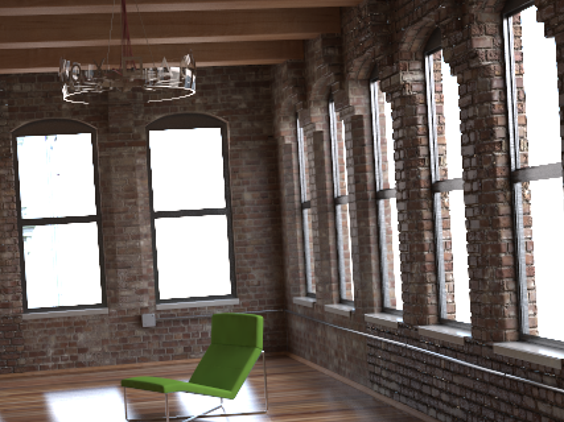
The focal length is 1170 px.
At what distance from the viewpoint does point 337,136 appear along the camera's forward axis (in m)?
11.4

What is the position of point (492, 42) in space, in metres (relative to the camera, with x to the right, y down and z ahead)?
(1.28, -1.02, 7.20)

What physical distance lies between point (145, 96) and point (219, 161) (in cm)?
618

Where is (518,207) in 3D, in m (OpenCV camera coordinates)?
(1.43, -0.02, 7.14)

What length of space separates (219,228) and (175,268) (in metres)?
0.69

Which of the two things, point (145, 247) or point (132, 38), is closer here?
point (132, 38)

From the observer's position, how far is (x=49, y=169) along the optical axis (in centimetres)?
1315

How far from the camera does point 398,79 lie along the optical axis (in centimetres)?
864

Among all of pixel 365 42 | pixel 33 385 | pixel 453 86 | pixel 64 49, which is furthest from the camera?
pixel 33 385

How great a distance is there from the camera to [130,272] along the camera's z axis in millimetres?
13113

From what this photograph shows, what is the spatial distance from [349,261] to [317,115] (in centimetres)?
150

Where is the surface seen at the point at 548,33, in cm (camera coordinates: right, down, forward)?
(139, -93, 620)

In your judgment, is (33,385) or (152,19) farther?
(33,385)

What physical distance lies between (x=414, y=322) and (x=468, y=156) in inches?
68.5

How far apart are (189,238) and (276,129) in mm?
1599

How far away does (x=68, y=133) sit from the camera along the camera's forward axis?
13.2 m

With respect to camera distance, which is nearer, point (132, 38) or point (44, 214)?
point (132, 38)

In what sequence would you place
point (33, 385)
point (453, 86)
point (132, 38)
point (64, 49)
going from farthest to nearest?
point (33, 385) → point (64, 49) → point (132, 38) → point (453, 86)

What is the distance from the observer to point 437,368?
27.0 feet

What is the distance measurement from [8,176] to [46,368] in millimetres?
2183

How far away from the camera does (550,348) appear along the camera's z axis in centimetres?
670

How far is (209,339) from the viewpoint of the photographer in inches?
523

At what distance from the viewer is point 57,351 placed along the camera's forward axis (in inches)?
509
